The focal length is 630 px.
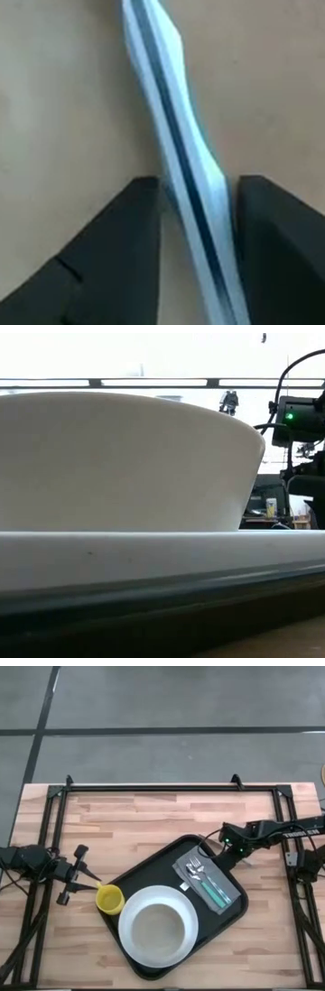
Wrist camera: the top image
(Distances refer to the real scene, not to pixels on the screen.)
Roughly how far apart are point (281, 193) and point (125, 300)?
0.123 feet

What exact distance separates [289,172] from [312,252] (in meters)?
0.035

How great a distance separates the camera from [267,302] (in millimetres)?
88

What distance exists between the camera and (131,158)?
0.360 ft

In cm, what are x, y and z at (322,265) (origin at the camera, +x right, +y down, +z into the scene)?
(1.8, 1.2, 7.3)

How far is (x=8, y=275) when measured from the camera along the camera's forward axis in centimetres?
11.5

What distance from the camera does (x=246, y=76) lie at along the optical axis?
0.106 m

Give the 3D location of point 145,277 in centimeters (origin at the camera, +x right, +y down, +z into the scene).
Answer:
(-0.2, 1.4, 8.1)

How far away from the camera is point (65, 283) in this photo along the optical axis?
0.230 feet

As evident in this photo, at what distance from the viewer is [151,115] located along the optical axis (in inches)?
4.23

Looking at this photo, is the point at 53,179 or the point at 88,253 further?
the point at 53,179

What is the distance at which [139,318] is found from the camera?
0.255 feet

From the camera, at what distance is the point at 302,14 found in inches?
4.09

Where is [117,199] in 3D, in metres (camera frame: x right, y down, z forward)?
(-0.007, 0.005, 0.095)

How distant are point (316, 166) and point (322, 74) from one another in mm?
16

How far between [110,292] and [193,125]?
0.045 metres

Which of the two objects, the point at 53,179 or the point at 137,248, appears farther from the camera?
the point at 53,179

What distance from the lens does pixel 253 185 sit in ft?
0.328
